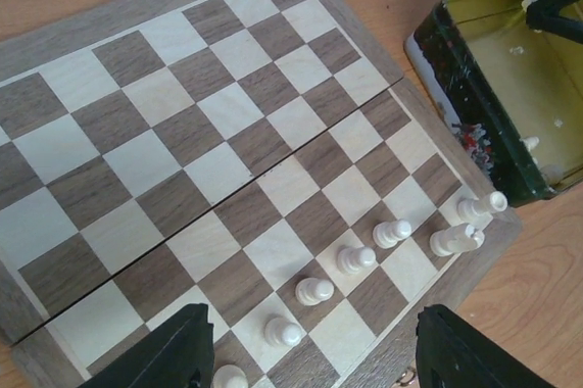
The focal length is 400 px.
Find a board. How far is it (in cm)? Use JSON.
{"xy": [191, 92], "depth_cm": 24.2}
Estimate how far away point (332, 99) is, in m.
0.272
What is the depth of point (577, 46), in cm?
37.5
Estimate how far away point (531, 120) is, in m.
0.359
